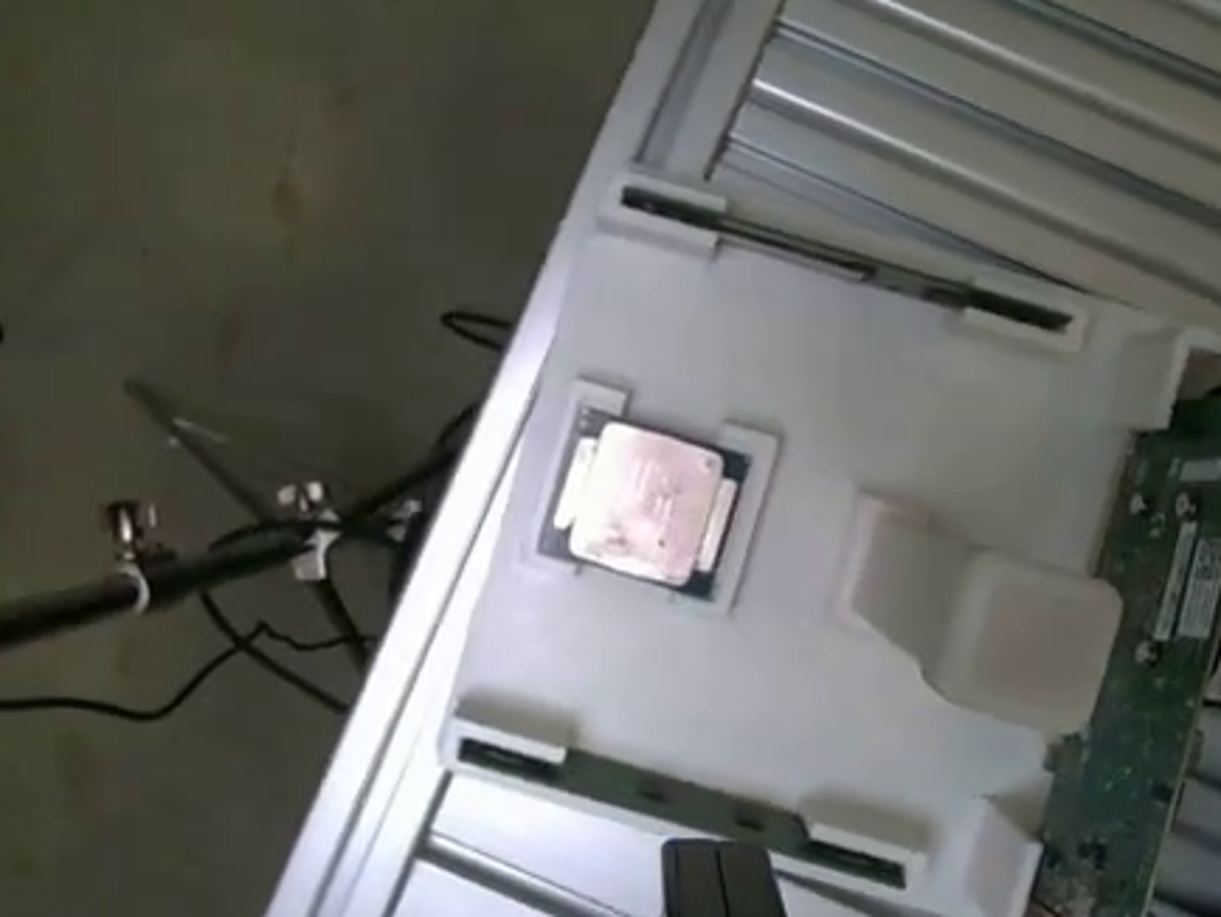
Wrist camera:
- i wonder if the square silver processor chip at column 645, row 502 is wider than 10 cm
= No.
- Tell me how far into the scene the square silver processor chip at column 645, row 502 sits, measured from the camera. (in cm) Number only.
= 33.0
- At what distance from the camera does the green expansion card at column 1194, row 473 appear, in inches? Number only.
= 11.5
